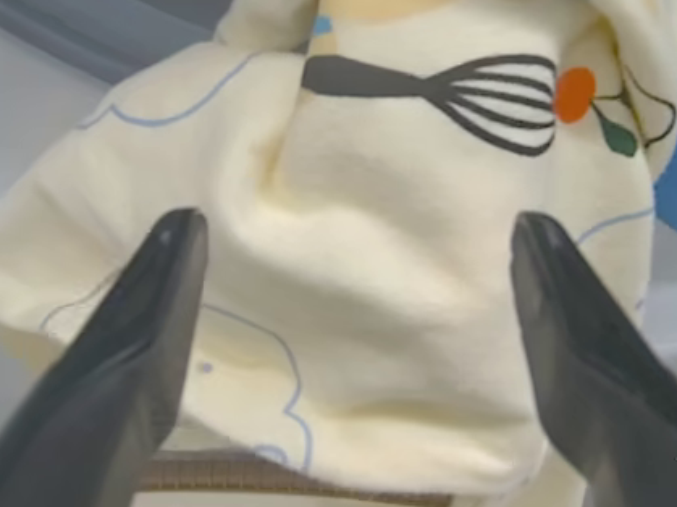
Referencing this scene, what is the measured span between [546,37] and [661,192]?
62mm

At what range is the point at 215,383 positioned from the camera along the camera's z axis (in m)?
0.17

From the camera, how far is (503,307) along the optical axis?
0.501 feet

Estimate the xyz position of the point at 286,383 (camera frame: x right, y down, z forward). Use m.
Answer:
(-0.010, 0.027, 0.173)

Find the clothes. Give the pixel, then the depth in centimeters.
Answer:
(393, 254), 14.9 centimeters

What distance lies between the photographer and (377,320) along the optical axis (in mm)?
153

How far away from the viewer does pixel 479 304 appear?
0.15 metres

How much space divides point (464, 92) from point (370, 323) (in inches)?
1.85

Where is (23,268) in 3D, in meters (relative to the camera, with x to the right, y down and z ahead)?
(-0.072, 0.003, 0.186)

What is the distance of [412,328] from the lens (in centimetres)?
15.4

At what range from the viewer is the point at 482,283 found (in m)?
0.15

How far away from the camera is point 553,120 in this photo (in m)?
0.15

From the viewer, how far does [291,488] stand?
1.059 ft

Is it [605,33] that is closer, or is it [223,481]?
[605,33]

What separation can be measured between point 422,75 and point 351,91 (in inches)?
0.52

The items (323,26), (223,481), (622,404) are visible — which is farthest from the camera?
(223,481)

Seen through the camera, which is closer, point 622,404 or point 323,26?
point 622,404

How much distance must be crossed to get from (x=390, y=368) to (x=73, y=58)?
106mm
